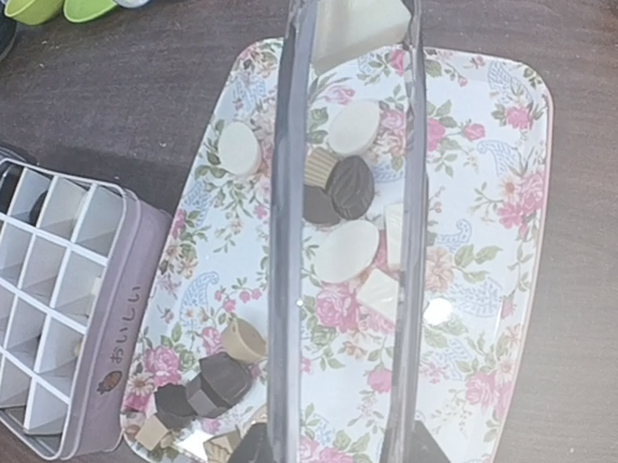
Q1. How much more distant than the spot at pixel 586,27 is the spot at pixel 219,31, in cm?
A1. 9 cm

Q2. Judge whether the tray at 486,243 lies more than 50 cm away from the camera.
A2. no

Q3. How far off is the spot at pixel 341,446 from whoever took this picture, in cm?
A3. 21 cm

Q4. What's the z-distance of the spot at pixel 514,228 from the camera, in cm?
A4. 21 cm

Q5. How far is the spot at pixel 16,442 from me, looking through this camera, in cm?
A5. 28 cm

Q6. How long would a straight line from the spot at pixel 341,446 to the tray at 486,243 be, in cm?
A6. 14 cm

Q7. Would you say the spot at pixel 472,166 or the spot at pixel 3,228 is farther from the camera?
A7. the spot at pixel 3,228

